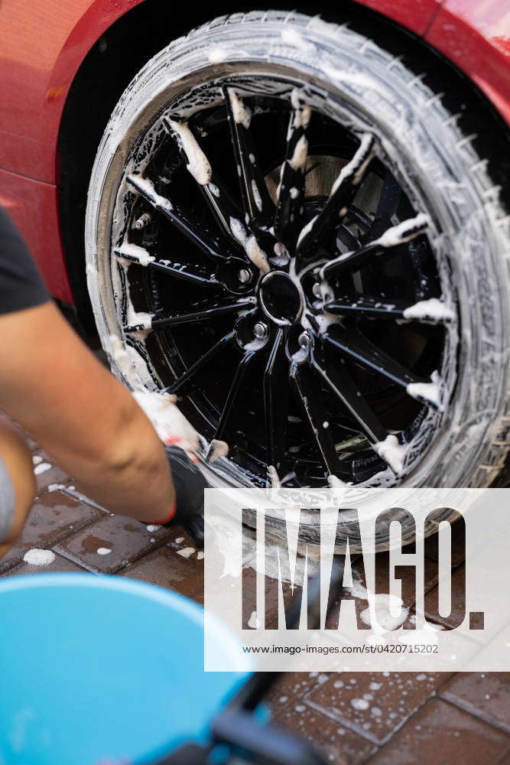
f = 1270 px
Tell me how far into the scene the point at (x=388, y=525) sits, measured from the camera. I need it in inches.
Around 55.0 in.
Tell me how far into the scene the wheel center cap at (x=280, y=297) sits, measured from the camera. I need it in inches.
Around 56.4 in.
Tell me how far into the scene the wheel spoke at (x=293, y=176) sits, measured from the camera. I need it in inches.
Around 54.2 in.
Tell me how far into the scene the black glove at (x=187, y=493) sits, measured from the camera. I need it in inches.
Around 55.9 in.
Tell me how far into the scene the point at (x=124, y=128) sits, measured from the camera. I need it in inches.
Around 59.0 in.
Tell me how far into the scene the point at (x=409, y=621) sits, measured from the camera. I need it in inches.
Around 55.4 in.
